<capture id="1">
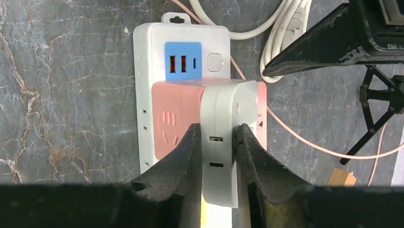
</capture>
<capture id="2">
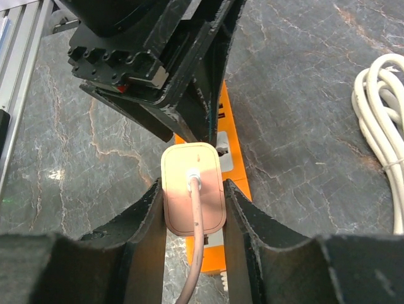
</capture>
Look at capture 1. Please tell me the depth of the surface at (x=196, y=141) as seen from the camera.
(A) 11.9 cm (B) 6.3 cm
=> (A) 11.9 cm
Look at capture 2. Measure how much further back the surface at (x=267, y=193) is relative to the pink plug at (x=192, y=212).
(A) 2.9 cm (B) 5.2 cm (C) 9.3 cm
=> (C) 9.3 cm
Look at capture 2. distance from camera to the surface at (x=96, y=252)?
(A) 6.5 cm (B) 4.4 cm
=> (B) 4.4 cm
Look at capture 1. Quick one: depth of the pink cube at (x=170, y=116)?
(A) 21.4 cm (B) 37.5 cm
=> (A) 21.4 cm
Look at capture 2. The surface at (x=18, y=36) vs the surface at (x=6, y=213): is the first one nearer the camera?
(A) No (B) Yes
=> (A) No
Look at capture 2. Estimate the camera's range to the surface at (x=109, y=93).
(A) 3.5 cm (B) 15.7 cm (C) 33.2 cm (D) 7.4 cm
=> (B) 15.7 cm
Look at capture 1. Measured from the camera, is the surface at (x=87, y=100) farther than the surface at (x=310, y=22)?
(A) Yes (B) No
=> (B) No
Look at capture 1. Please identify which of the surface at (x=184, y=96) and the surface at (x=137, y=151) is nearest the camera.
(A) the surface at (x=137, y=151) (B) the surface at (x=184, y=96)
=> (B) the surface at (x=184, y=96)
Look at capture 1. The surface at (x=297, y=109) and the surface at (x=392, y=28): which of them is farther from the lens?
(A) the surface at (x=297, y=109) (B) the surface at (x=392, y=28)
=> (A) the surface at (x=297, y=109)
